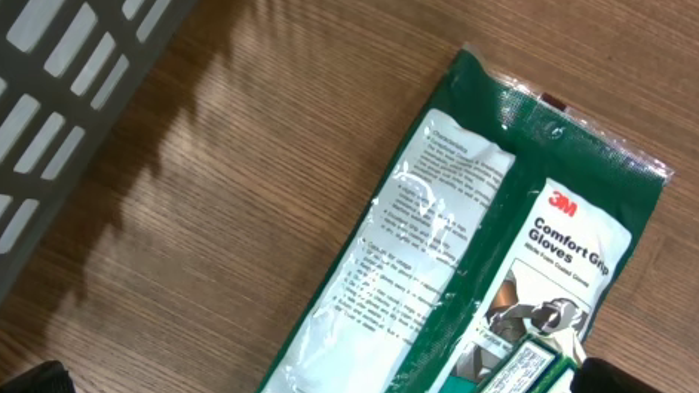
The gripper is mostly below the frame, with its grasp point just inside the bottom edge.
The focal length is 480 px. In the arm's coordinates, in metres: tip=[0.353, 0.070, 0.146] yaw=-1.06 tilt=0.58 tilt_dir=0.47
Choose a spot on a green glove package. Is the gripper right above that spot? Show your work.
Green glove package: at (491, 243)
Spot straight below the gripper: (316, 322)
Error right in the picture ≈ 0.087 m
Error up in the picture ≈ 0.039 m
Picture right, in the arm's axes = (cos(yaw), sin(yaw)) = (cos(-1.06), sin(-1.06)) = (0.489, -0.872)
Picture up, in the arm's axes = (-sin(yaw), cos(yaw)) = (0.872, 0.489)
Move = error right × picture right + error up × picture up = 0.087 × (0.489, -0.872) + 0.039 × (0.872, 0.489) = (0.077, -0.057) m
New position = tip + move = (0.353, 0.070) + (0.077, -0.057) = (0.430, 0.013) m
Distance to move = √(0.077² + (-0.057)²) = 0.096 m
Lined up (within 0.02 m)? 0.096 ≥ 0.02, so no
